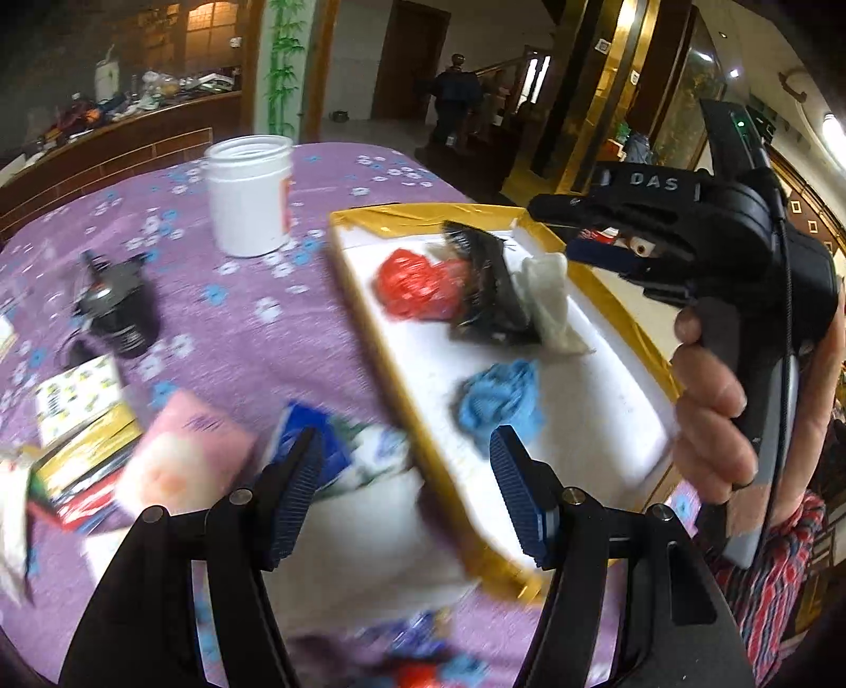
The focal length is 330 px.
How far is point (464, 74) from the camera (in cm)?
212.3
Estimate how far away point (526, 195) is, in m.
1.880
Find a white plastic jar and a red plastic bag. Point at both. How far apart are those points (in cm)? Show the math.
White plastic jar: at (248, 170), depth ≈ 22.0 cm
Red plastic bag: at (415, 287), depth ≈ 23.5 cm
Offset in the image plane ≈ 17.2 cm
Depth offset = 23.5 - 22.0 = 1.5 cm
Distance = sqrt(offset in the image plane^2 + depth offset^2) = sqrt(17.2^2 + 1.5^2) = 17.3 cm
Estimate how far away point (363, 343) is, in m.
0.234
